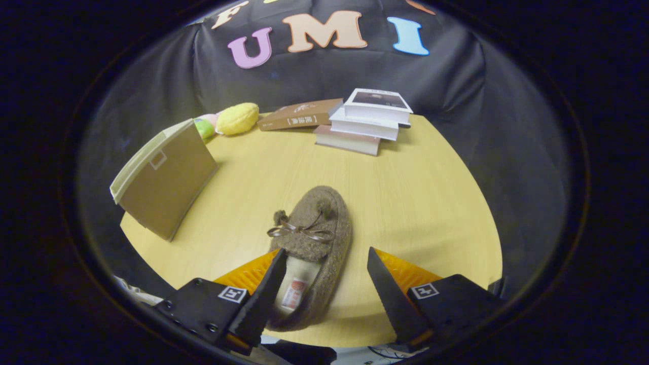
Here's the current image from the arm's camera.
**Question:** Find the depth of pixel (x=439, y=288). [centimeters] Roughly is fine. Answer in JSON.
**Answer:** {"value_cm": 6}

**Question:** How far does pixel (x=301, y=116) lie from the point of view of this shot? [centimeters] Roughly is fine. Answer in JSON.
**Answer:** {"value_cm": 44}

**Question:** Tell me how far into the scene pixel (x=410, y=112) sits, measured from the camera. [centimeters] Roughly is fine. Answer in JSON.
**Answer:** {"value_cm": 33}

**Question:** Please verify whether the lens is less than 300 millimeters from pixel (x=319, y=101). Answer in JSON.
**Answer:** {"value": false}

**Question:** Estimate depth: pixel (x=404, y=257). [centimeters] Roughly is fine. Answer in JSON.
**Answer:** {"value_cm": 21}

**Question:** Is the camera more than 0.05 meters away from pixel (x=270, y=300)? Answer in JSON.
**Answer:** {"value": true}

